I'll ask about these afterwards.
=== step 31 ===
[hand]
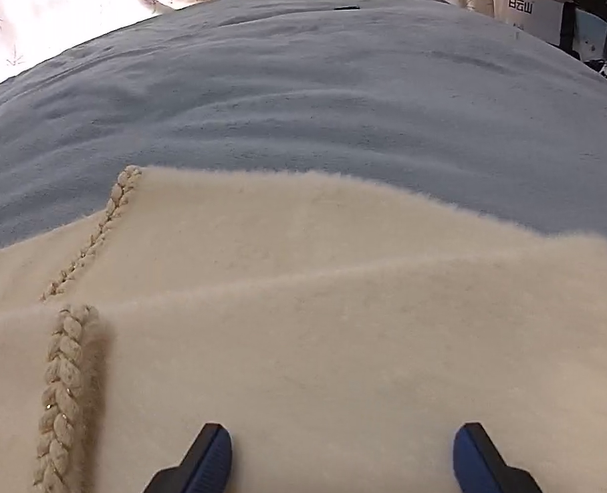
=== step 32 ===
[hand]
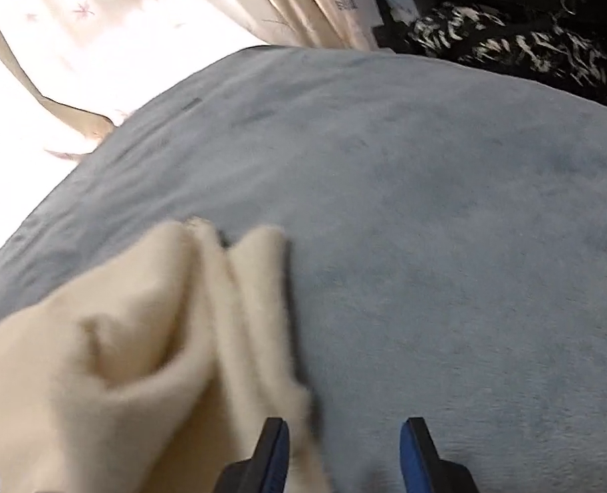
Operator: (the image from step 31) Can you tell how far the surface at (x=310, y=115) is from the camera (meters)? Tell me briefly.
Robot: Somewhere near 0.295m.
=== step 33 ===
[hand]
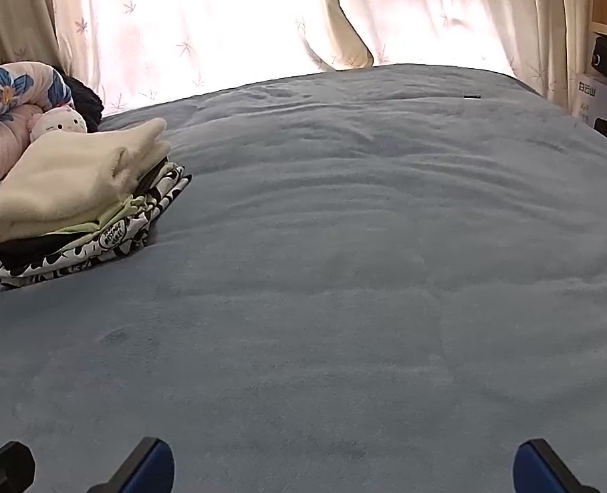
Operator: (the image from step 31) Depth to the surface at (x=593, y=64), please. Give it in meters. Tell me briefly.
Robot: Roughly 0.643m from the viewpoint.
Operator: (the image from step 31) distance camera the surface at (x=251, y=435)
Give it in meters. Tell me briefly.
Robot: 0.113m or so.
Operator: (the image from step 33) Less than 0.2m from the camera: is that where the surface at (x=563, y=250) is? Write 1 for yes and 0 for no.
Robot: 0
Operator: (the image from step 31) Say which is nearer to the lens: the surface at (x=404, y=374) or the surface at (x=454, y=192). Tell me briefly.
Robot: The surface at (x=404, y=374) is closer.
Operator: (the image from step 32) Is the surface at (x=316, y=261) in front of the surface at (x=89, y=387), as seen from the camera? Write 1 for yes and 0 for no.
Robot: 0
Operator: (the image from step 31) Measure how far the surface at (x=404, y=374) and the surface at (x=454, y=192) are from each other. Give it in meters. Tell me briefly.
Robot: That's roughly 0.121m.
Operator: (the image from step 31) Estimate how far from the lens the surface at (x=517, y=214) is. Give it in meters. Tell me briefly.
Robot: The camera is 0.190m from the surface at (x=517, y=214).
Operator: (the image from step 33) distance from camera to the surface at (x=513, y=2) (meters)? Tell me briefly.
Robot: It's 1.090m away.
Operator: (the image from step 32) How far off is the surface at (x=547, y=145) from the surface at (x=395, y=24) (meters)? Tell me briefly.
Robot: approx 0.843m
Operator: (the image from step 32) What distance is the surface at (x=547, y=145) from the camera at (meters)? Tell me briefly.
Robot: The surface at (x=547, y=145) sits about 0.260m away.
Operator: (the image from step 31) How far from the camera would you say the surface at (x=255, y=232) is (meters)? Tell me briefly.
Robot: 0.190m from the camera.
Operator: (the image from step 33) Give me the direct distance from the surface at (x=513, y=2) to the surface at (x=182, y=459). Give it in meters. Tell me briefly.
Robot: About 1.527m.
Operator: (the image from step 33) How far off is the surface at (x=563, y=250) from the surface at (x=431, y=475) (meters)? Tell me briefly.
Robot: About 0.336m apart.
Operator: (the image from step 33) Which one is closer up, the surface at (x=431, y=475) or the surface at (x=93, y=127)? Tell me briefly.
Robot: The surface at (x=431, y=475) is in front.
